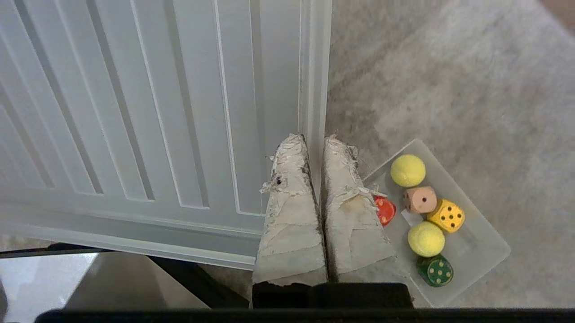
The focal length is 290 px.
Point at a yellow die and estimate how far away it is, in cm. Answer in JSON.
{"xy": [446, 215], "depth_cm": 54.5}
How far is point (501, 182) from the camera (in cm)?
59.9
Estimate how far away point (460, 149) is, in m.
0.608
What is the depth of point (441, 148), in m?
0.609
